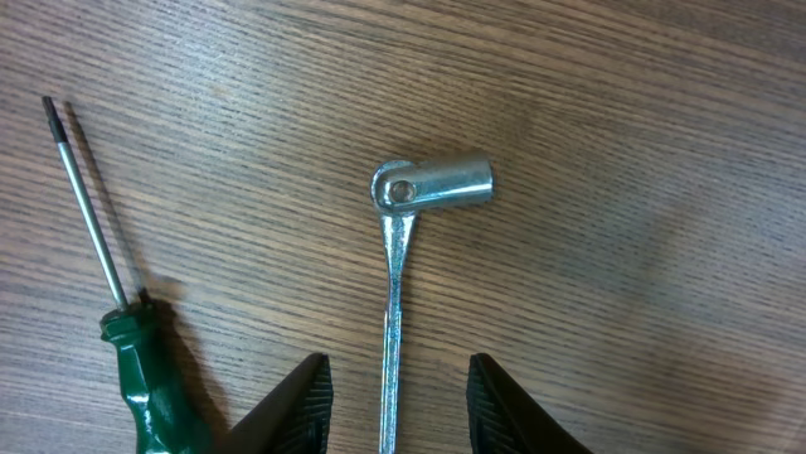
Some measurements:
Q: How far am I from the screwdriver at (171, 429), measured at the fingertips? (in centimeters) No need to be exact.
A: 9
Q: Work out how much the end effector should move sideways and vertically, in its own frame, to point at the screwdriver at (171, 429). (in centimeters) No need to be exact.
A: 7 to the left, 4 down
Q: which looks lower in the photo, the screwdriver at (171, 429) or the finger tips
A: the screwdriver at (171, 429)
